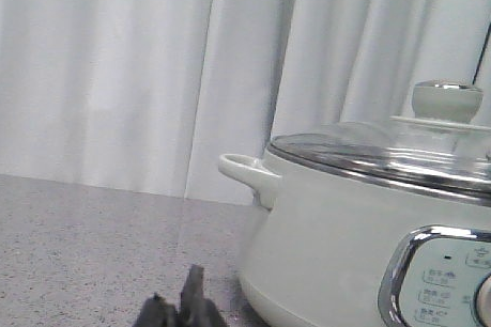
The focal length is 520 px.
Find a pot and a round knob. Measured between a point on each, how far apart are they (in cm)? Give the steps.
Pot: at (378, 274), depth: about 30.3 cm
Round knob: at (446, 99), depth: about 36.5 cm
Gap in the image plane: about 13.3 cm
Depth gap = 36.5 - 30.3 = 6.2 cm
Total distance = sqrt(gap in the image plane^2 + depth gap^2) = sqrt(13.3^2 + 6.2^2) = 14.7 cm
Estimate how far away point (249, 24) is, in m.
0.727
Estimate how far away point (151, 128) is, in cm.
76.7
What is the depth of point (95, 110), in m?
0.756
